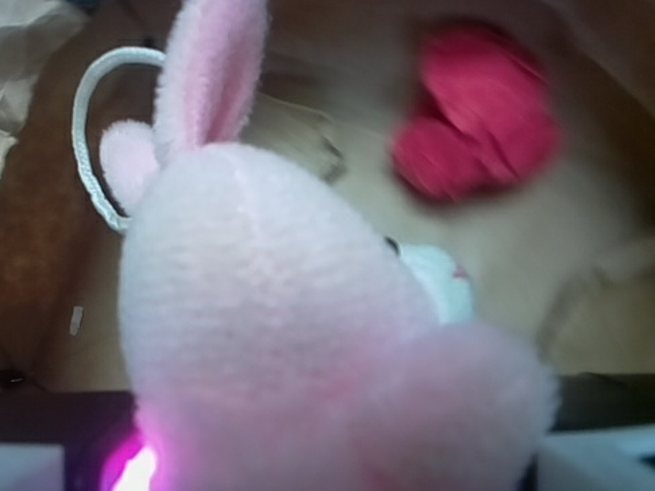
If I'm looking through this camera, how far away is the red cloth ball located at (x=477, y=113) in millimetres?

~147 millimeters

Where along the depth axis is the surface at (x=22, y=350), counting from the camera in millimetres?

~172 millimeters

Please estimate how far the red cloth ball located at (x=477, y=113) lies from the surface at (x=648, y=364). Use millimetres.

~124 millimeters

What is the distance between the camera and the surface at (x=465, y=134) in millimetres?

~149 millimeters

